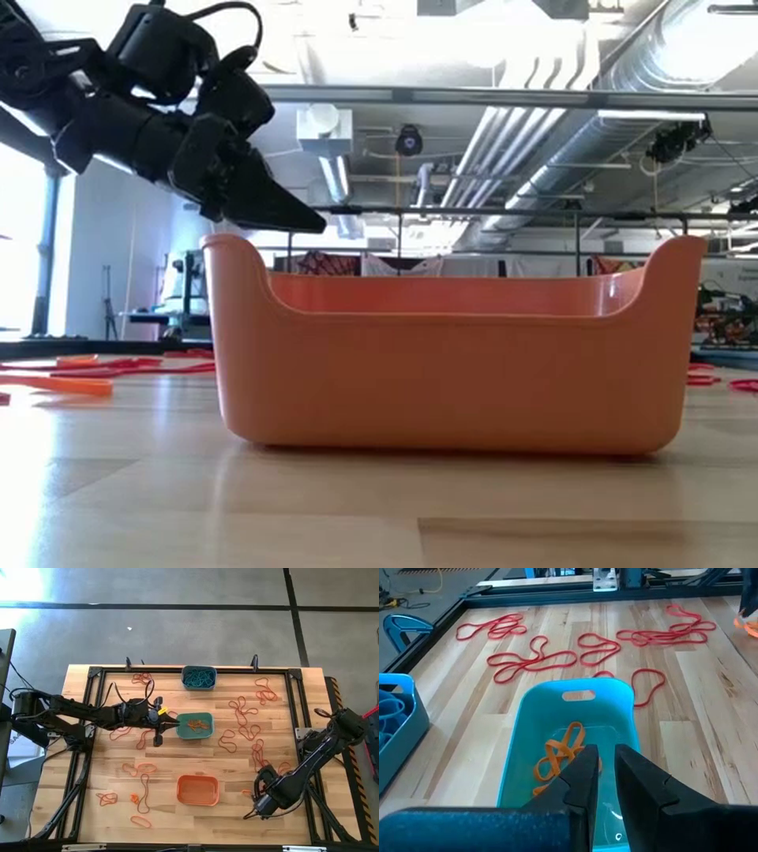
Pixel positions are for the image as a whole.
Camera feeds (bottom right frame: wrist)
- What's the depth to the teal basket at (567, 702)?
- approx. 269 millimeters
- Assess if point (729, 786) is at a larger distance from the camera than point (440, 768). Return a boolean.
- false
- What's farther from the viewpoint: point (681, 757) or point (560, 795)?
- point (681, 757)
- How far back from the lens is point (493, 589)?
- approx. 605 millimeters
- For point (460, 645) and point (757, 598), which is farther from the camera?
- point (460, 645)
- If you measured straight from point (460, 645) to the teal basket at (567, 702) with a ruler, what would you get?
- approx. 283 millimeters
